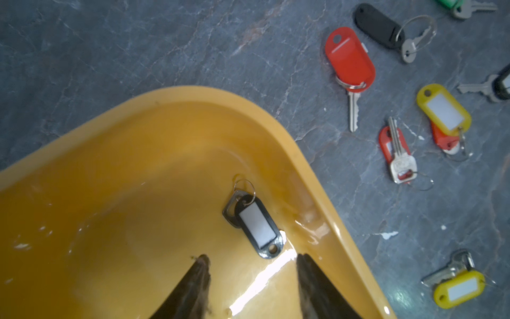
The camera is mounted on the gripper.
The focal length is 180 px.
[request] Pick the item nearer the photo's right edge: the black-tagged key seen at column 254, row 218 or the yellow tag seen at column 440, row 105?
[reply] The yellow tag.
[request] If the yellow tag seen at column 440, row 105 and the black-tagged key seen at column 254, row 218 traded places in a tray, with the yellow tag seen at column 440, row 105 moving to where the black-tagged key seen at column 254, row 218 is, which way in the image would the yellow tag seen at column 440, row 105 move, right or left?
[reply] Left.
